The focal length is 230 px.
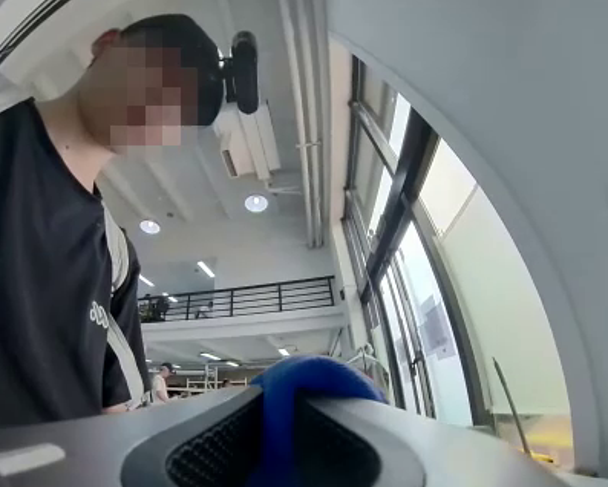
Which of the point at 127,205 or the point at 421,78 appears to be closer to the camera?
the point at 421,78

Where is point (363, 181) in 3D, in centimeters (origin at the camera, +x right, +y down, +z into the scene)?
(88.9, -92.7, 343.4)

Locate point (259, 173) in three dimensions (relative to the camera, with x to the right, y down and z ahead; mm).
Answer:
(-807, -1309, 4236)

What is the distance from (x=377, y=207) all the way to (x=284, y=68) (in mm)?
2273

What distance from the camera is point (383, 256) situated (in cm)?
266.1

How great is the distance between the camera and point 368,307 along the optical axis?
12.336 ft

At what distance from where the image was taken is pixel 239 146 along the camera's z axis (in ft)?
12.121

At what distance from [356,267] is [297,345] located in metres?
2.325

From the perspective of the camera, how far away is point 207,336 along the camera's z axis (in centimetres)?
413.2

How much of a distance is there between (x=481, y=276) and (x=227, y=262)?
4.322 meters

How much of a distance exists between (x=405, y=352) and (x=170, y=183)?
4.526m

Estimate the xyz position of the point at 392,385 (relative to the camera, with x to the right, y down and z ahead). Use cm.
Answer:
(113.1, 170.2, 247.4)

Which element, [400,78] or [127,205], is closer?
[400,78]

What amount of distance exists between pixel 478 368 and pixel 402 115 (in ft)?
6.670

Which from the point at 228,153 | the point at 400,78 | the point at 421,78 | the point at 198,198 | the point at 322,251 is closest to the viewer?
the point at 421,78

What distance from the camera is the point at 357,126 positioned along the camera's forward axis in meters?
3.104

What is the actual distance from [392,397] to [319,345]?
9.218 feet

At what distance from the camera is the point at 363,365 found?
2.635m

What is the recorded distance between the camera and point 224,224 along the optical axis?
16.404ft

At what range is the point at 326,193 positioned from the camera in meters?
4.249

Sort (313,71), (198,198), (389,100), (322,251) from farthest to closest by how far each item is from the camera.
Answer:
(322,251)
(198,198)
(313,71)
(389,100)

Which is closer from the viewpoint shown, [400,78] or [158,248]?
[400,78]

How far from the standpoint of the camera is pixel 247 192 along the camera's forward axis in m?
4.549
